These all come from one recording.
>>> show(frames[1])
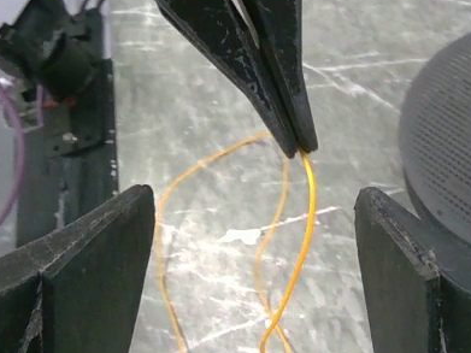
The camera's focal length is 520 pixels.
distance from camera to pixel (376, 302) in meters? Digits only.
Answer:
0.120
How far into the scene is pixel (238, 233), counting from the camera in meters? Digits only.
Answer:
0.494
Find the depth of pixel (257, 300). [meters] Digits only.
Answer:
0.465
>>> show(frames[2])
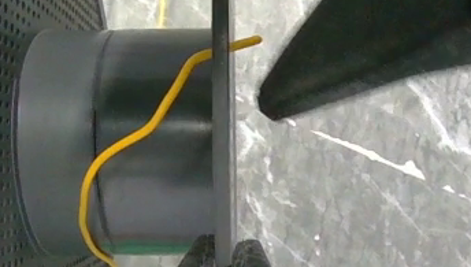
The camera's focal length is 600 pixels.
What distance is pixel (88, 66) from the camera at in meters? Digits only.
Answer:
0.190
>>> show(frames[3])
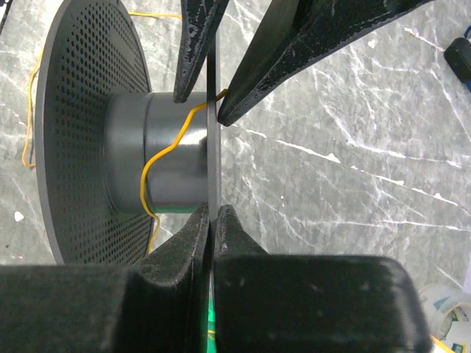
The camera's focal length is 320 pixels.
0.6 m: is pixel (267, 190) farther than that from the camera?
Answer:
no
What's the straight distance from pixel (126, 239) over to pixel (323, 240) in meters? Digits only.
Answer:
0.310
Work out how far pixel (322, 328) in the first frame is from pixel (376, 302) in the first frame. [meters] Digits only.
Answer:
0.335
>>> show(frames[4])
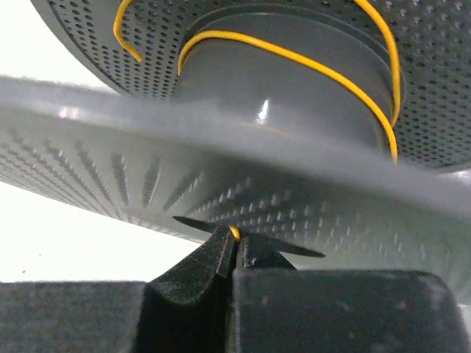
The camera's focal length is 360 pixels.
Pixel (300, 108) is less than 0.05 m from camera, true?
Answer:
no
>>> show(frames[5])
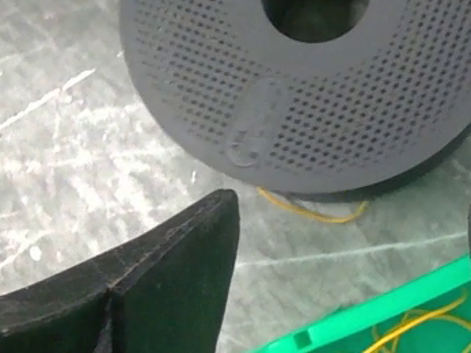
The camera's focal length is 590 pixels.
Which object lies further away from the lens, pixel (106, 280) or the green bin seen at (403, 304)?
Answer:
green bin seen at (403, 304)
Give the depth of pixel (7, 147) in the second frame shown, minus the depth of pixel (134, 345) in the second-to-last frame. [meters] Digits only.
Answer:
0.142
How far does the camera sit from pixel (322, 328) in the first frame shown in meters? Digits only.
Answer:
0.438
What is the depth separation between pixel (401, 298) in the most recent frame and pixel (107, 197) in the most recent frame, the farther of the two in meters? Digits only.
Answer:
0.142
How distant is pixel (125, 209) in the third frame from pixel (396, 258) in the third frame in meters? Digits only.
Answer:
0.430
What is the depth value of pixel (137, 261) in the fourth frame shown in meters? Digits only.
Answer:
0.251
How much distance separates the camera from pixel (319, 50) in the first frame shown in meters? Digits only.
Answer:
0.537
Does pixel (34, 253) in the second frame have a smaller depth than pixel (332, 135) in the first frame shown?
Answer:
yes
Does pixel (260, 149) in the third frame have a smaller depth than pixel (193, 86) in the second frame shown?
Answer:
no
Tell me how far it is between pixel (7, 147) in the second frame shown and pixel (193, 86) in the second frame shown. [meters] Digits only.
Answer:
0.057
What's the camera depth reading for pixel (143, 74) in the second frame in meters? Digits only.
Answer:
0.186
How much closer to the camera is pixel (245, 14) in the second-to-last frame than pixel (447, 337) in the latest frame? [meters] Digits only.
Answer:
0.196
